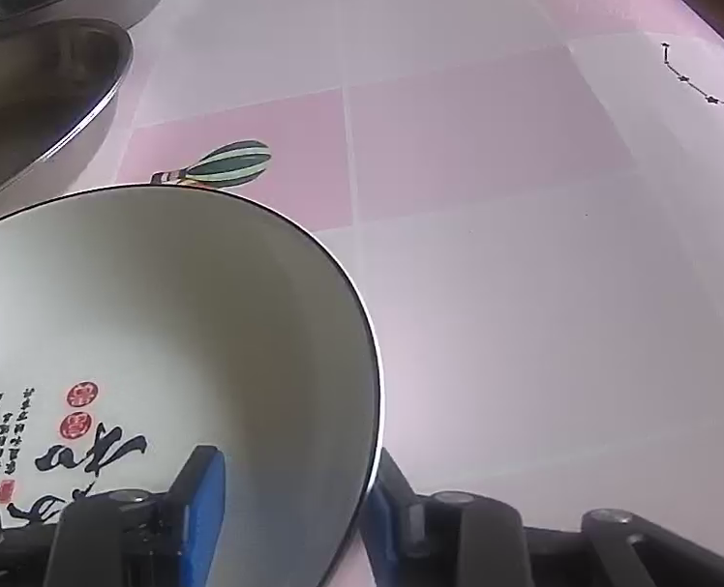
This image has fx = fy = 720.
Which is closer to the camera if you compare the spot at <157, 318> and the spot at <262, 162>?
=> The spot at <157, 318> is nearer the lens.
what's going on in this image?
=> A gripper with blue-lined fingers straddles the rim of a white dish with black and red markings, on a pink and white checked surface with a metal bowl at the upper left.
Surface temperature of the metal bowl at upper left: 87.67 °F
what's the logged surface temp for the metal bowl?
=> The metal bowl's surface temperature is logged as 87.67 °F.
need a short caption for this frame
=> Gripper at a white dish's rim
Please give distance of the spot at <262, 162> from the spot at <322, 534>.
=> Close to 17.8 centimeters.
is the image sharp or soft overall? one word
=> Soft
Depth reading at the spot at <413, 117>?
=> It's roughly 28.5 centimeters from the lens.
